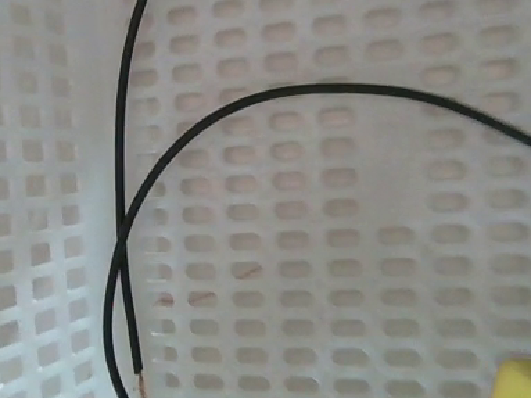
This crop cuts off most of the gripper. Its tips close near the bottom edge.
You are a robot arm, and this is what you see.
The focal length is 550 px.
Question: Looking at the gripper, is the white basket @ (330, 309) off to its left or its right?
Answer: Going by the photo, right.

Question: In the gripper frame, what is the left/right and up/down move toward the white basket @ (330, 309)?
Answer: Move 33 mm right and 39 mm down.

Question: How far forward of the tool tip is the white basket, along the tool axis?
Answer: About 68 mm along the axis.

